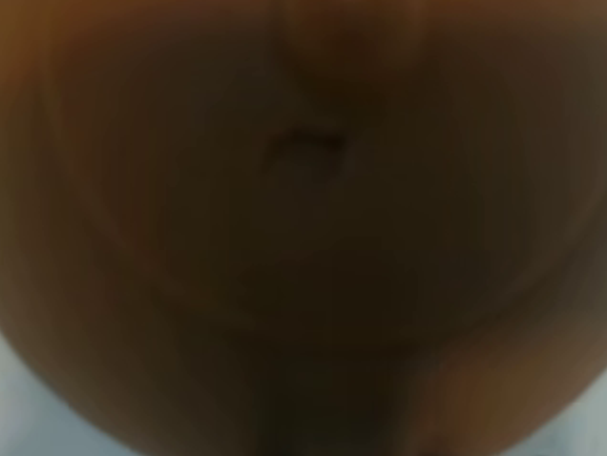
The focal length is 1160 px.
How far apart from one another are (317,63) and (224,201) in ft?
0.057

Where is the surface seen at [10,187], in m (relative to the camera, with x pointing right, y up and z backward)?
(-0.032, 0.004, -0.126)

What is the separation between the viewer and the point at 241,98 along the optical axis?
0.401 ft

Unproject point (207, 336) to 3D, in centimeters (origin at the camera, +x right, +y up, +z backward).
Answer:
(-1.0, -1.2, -12.3)

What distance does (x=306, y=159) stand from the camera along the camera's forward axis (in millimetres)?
123

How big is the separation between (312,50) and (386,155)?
1.4cm

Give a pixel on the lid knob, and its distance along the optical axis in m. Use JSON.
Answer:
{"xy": [346, 8], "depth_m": 0.121}

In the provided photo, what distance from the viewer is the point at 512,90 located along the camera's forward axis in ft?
0.415

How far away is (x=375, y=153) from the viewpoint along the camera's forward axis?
0.124 m

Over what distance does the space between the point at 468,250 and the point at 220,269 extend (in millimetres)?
27

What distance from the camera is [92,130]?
0.403ft

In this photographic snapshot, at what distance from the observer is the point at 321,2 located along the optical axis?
12.1 centimetres

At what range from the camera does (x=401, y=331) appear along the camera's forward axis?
12.3 centimetres

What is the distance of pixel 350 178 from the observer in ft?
0.405
